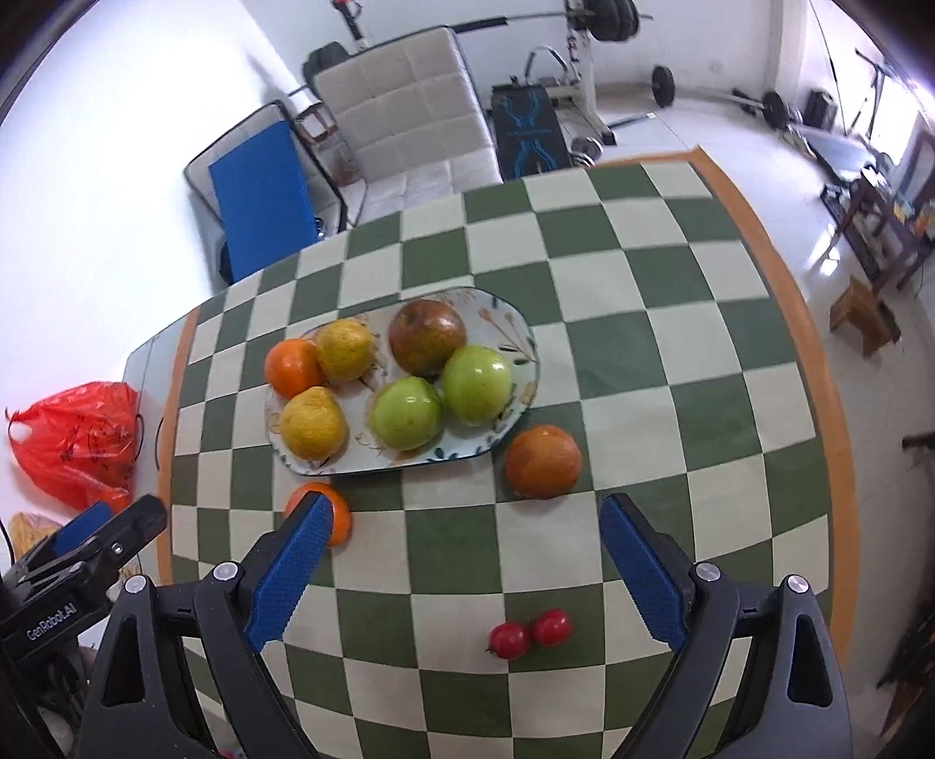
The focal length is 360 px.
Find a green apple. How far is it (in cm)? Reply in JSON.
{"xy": [475, 378], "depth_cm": 25.8}
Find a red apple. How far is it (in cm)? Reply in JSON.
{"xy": [553, 626], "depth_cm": 21.7}
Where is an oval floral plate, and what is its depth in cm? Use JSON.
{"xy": [495, 325], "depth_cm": 31.4}
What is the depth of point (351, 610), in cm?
28.0
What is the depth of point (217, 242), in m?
0.905
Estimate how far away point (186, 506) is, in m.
0.376
